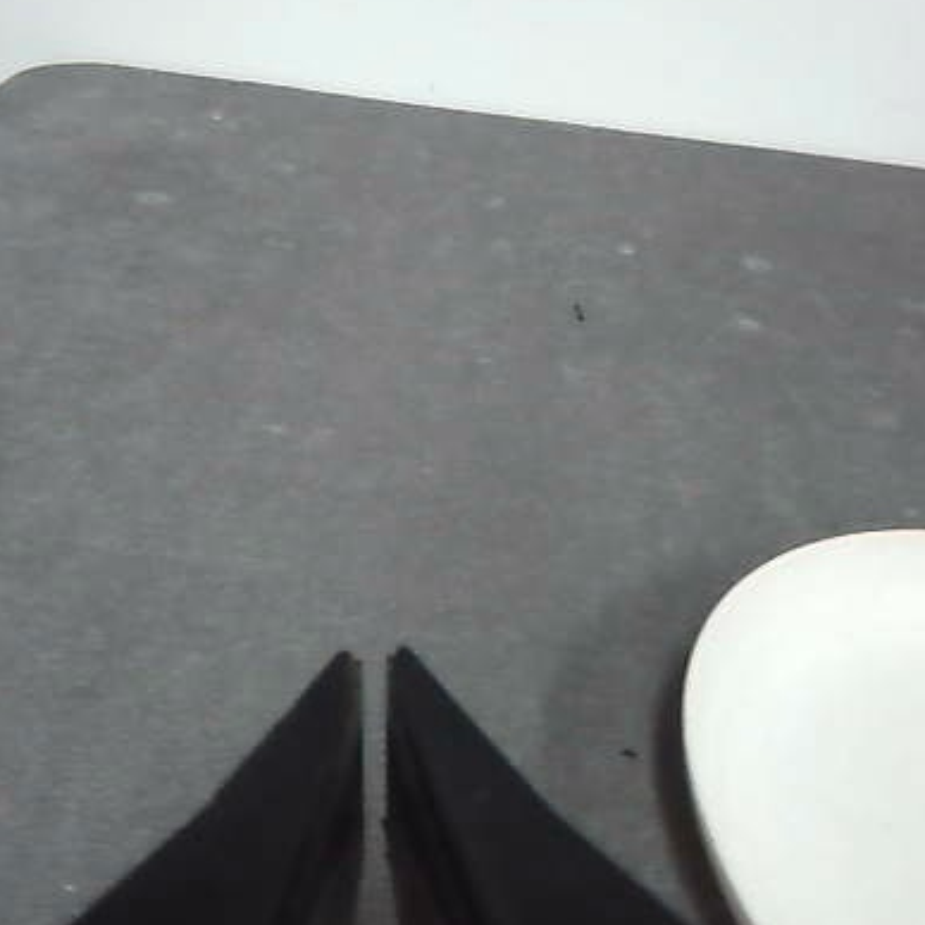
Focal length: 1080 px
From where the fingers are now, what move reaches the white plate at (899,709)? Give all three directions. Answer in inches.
5.6 inches to the right, then 4.1 inches down, then 5.7 inches forward
